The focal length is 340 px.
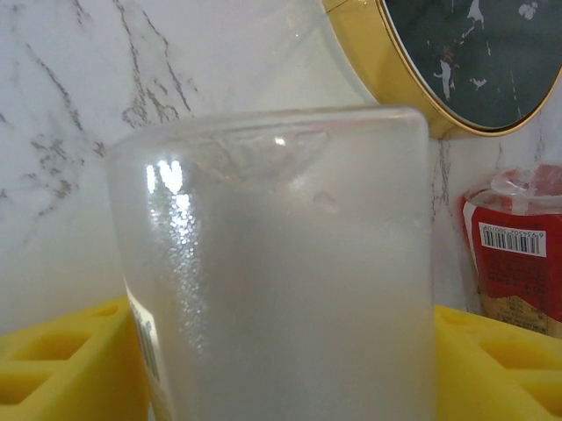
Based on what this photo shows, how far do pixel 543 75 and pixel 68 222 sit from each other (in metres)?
0.199

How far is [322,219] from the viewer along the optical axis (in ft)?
0.204

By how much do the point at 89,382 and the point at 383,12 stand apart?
4.61 inches

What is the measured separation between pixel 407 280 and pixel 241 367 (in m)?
0.037

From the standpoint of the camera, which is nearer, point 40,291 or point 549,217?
point 40,291

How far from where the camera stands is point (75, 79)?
3.12 inches

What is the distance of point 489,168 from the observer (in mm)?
177

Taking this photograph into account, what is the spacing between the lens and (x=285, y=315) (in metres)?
0.062

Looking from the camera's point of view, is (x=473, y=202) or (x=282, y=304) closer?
(x=282, y=304)

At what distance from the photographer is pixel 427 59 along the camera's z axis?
0.373 feet

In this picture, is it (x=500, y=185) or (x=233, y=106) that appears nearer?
(x=233, y=106)

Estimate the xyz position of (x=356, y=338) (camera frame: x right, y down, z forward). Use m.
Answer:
(0.015, 0.025, 0.065)

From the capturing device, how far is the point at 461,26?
0.122m

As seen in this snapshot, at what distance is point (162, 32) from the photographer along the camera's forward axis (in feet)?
0.289

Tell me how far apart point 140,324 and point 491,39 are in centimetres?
15.6

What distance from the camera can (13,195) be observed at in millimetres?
75

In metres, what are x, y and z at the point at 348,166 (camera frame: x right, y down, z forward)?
(0.012, -0.008, 0.063)

